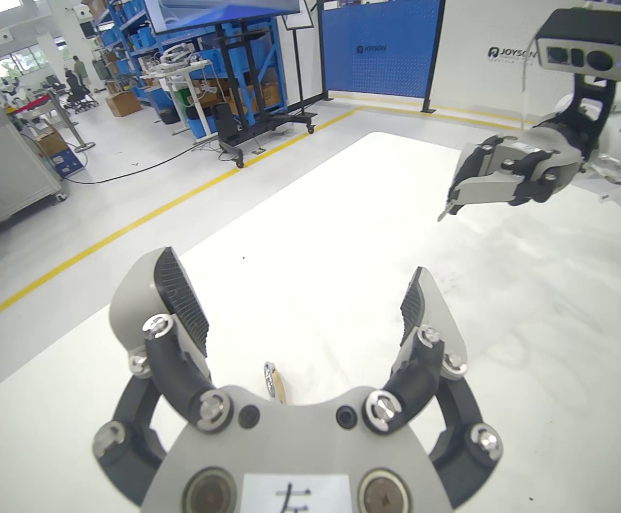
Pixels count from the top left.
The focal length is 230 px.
Prompt: For this image, determine the depth of the spot at pixel (x=224, y=194). Answer in a sentence.
Response: That's 1.85m.

Prompt: From the camera's point of view, is the spot at pixel (x=264, y=174) or the spot at pixel (x=112, y=344) farther away? Answer in a sentence.
Response: The spot at pixel (x=264, y=174) is farther.

Prompt: I want to know how far the spot at pixel (x=162, y=125) is from the camera. Answer in a sentence.
Response: Its depth is about 3.40m.

